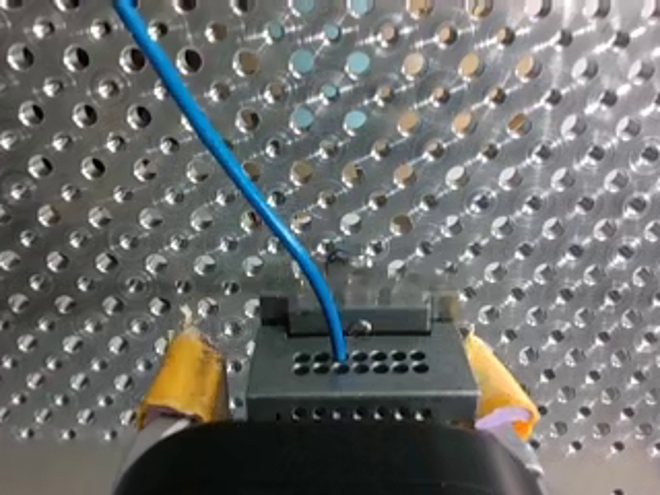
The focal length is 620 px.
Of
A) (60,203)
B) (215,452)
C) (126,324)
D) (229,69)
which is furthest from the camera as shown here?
(126,324)

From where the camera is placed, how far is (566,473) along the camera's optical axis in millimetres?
303

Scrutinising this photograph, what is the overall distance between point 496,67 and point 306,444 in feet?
0.592

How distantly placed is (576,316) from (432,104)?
0.115 meters

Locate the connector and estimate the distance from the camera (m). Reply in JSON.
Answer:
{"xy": [359, 368], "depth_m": 0.118}

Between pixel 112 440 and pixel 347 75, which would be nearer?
pixel 347 75

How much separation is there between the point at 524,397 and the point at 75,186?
19.4 centimetres

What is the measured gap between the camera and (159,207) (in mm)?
247

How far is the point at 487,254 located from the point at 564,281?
35 millimetres

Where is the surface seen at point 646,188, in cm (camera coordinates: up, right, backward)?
(2.2, 12.2, -24.3)

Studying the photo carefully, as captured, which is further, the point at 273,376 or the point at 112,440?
the point at 112,440

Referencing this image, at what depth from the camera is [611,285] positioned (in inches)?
10.24

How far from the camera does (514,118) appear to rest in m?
0.232

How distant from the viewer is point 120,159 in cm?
23.9

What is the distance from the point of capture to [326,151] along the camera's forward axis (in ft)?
0.778

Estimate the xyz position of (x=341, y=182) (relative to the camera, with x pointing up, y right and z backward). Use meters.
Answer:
(0.025, 0.004, -0.242)

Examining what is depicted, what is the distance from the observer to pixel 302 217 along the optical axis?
0.248m

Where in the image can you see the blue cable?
[232, 172]

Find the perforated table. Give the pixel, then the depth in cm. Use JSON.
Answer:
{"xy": [601, 155], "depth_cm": 23.8}

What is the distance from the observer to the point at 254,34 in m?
0.220
